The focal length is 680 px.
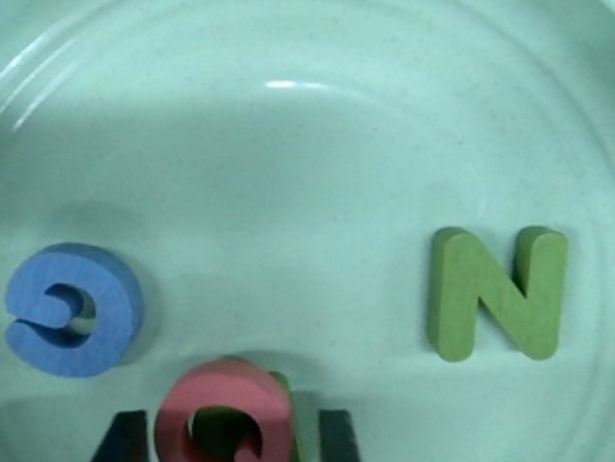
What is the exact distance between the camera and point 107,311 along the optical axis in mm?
154

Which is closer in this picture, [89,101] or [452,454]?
[89,101]

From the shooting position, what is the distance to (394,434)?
0.173 metres

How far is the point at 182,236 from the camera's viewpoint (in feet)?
0.520

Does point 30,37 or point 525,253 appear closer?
point 30,37

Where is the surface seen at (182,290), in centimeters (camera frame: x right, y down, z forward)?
(-3.0, 1.4, 16.2)

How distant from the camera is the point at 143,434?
5.98 inches

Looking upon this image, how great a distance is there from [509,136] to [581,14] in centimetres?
3.1

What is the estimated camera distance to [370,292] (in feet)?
0.536

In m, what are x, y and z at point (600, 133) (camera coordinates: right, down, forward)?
(0.064, -0.022, 0.150)

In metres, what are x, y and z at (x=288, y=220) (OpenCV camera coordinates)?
(-0.005, -0.003, 0.158)

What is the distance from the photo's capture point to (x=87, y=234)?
158 mm

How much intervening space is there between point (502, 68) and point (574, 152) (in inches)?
0.99

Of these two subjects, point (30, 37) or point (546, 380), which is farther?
point (546, 380)

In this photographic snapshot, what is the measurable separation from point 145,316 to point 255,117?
2.17 inches

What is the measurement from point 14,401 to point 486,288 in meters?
0.118

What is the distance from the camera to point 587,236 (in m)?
0.160

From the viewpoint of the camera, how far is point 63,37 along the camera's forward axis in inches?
5.56

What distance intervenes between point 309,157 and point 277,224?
0.017 metres

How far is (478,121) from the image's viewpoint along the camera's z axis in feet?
0.502

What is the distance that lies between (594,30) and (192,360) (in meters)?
0.116
